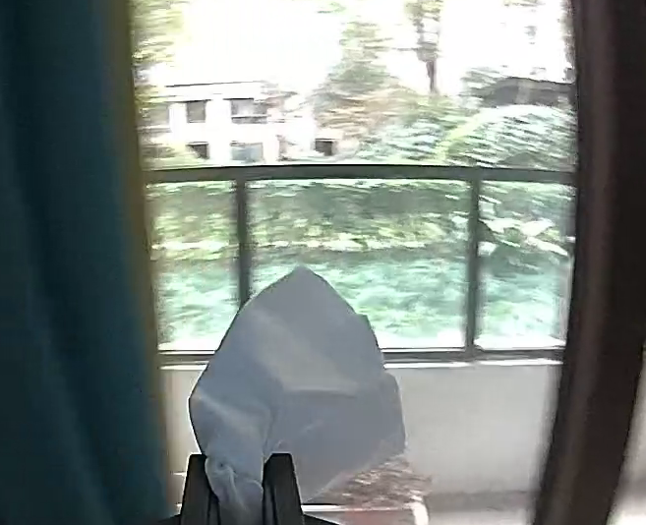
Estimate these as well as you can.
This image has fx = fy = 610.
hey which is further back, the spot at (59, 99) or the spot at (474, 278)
the spot at (474, 278)
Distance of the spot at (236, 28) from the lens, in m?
about 1.92 meters
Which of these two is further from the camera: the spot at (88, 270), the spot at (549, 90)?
the spot at (549, 90)
